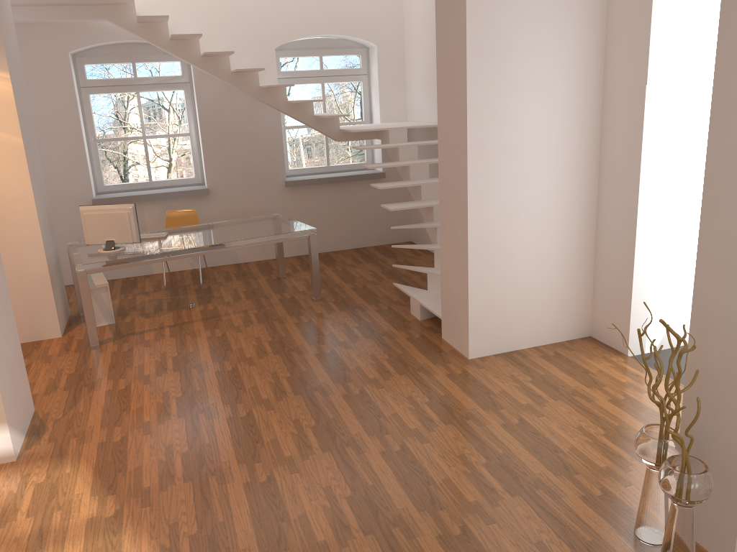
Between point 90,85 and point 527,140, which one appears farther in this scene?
point 90,85

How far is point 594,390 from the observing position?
437 centimetres

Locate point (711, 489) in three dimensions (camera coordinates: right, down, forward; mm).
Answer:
(1348, 841, 2508)

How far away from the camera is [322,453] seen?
3776 mm

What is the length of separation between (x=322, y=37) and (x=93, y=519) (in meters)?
6.55

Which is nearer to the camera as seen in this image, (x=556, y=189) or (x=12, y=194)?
(x=556, y=189)

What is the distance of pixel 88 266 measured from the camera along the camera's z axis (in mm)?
5465

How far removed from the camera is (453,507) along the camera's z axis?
324 centimetres

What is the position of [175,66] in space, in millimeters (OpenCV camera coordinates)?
(-2813, -3065, 9325)

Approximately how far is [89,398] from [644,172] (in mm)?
4300

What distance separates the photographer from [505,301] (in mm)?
4945

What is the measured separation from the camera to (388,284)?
7.00 metres

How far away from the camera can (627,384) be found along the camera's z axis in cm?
443

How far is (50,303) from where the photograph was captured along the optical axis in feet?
19.1

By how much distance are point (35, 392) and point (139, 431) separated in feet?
3.97

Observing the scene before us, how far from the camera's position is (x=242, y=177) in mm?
7966

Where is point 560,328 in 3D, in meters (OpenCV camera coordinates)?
(1.56, 0.42, 5.18)

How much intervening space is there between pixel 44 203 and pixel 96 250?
0.69m

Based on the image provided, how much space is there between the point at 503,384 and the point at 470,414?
0.50 m

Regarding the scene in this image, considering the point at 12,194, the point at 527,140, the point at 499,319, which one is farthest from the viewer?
the point at 12,194

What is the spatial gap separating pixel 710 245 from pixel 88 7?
20.4 ft

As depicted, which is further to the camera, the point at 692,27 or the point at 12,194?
the point at 12,194

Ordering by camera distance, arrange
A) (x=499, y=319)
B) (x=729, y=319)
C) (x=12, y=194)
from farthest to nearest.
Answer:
(x=12, y=194), (x=499, y=319), (x=729, y=319)
